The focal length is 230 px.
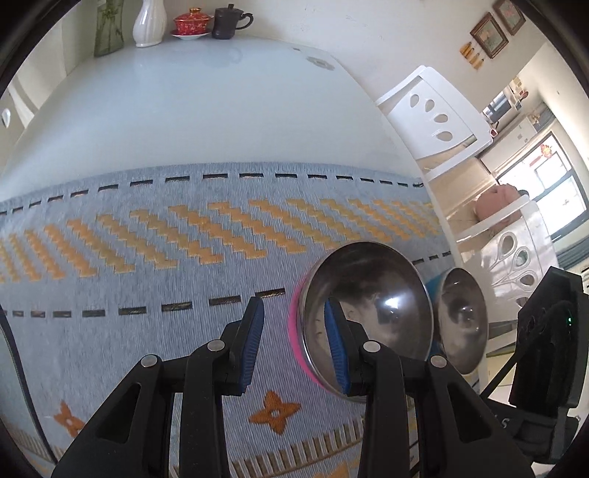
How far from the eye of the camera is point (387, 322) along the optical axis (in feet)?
0.563

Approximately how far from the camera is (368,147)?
333 mm

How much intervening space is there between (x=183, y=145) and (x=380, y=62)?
2.744 feet

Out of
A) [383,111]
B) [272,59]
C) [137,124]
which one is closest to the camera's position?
[137,124]

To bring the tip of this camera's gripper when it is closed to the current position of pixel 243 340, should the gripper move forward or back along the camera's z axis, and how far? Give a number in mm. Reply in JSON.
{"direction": "back", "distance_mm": 48}

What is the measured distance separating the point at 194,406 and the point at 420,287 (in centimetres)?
17.9

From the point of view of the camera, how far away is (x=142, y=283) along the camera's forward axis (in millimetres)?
154

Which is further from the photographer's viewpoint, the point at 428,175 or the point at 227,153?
the point at 428,175

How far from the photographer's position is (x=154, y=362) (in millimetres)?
62

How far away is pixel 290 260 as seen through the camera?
0.206 meters

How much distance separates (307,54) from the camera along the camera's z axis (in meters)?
0.482

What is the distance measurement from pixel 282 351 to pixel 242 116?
0.288 metres

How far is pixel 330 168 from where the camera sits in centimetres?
27.6

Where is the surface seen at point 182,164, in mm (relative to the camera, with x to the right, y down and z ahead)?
(-116, -86, 208)

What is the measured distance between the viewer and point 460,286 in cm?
19.7

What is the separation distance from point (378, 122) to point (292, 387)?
0.479 meters

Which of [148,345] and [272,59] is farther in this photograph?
[272,59]

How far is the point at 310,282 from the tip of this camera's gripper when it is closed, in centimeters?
1.8

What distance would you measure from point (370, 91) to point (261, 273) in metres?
0.899

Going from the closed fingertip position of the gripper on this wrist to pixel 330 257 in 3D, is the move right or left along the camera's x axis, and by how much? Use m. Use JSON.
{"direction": "right", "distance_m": 0.026}

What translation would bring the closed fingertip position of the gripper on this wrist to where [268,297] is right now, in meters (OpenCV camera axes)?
(-0.019, 0.009, 0.055)

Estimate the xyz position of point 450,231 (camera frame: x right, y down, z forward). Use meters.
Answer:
(0.276, -0.025, 0.326)

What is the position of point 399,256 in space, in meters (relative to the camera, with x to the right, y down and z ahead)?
(0.086, 0.009, 0.168)

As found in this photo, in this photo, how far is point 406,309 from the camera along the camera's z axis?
168 millimetres

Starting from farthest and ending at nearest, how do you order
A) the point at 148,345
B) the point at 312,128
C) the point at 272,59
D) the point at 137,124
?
the point at 272,59 → the point at 312,128 → the point at 137,124 → the point at 148,345

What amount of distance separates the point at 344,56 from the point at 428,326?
85.1 cm
